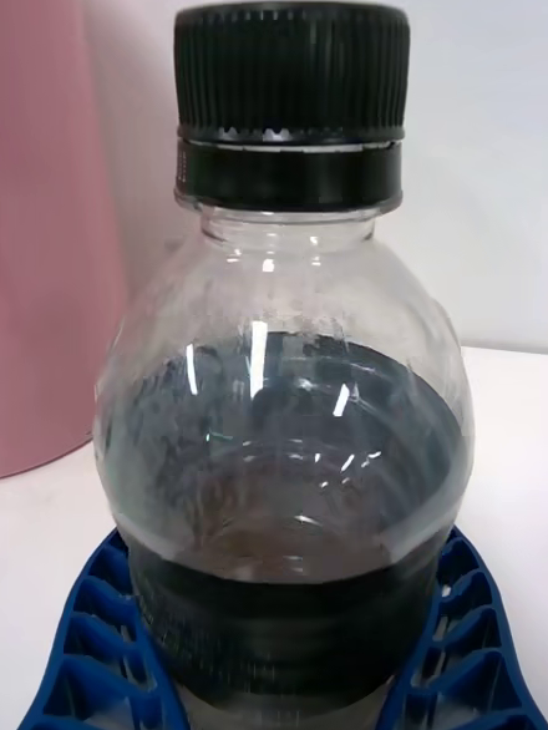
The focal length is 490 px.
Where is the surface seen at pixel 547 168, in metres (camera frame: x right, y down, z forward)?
(0.149, -0.107, 0.261)

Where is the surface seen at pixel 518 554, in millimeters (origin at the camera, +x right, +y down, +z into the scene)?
(102, 79, 202)

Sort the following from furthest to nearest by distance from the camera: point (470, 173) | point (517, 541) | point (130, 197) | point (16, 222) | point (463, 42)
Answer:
point (130, 197) > point (470, 173) > point (463, 42) > point (517, 541) > point (16, 222)

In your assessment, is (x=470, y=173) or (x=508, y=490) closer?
(x=508, y=490)

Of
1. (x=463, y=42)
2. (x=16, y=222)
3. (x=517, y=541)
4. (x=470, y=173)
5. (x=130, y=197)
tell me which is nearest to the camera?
(x=16, y=222)

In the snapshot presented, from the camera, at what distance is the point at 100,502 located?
223mm

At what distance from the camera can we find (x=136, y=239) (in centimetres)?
32.0

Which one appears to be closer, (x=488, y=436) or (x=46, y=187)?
(x=46, y=187)

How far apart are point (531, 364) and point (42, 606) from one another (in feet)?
0.974

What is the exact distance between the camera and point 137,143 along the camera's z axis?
0.934 ft

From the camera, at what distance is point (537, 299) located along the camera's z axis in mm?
306

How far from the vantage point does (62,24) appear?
17.6cm

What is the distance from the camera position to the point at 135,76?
0.264 metres

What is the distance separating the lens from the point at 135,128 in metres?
0.280

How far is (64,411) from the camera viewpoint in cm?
23.4

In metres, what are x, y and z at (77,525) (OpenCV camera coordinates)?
(-0.085, 0.070, 0.213)

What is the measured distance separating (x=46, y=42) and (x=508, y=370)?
0.289 meters

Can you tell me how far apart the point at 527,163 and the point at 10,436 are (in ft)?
0.974

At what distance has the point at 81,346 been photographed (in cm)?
22.9

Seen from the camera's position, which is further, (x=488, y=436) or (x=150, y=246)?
(x=150, y=246)

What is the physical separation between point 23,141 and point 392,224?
20.0 cm

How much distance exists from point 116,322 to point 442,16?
219 millimetres

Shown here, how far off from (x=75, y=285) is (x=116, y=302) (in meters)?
0.038
